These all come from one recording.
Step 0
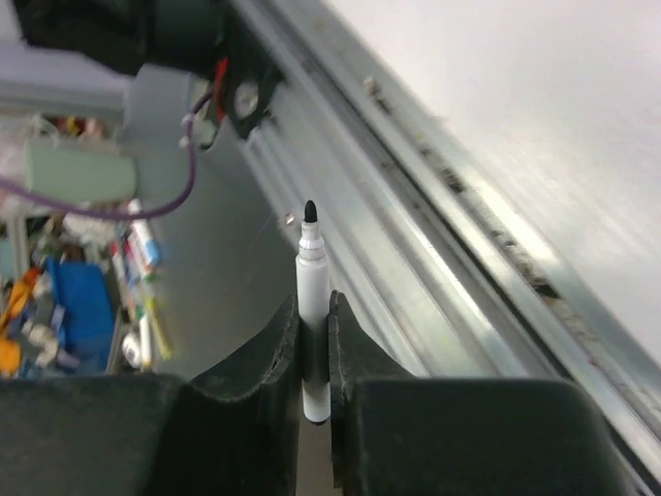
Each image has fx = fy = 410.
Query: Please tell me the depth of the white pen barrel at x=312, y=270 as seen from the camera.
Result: 11.3cm
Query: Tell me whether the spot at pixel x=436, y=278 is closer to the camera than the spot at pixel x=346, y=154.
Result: Yes
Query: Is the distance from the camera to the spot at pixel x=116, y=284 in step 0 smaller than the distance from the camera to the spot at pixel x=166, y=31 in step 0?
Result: No
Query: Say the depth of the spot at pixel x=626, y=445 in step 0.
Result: 14.1cm
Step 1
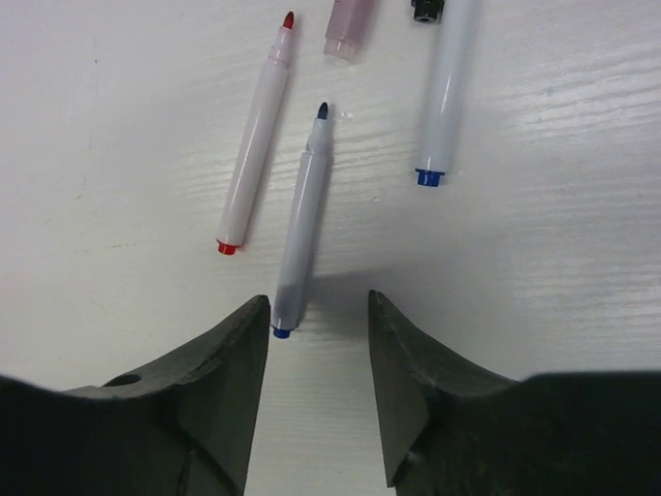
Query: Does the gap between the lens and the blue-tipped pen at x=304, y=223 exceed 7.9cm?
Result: Yes
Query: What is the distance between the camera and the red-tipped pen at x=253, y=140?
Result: 15.0cm
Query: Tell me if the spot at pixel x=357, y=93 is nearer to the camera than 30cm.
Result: Yes
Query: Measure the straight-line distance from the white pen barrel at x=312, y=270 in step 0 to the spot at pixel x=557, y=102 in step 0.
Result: 11.3cm
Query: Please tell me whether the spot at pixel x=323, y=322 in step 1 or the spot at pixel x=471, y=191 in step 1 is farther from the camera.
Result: The spot at pixel x=323, y=322 in step 1
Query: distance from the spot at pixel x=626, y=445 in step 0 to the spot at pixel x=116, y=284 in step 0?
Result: 78.8cm
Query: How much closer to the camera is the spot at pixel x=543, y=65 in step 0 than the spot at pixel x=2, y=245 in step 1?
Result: 5.1cm
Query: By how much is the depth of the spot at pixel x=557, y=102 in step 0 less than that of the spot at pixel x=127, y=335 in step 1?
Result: 4.3cm
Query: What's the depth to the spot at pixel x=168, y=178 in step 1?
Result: 16.6cm
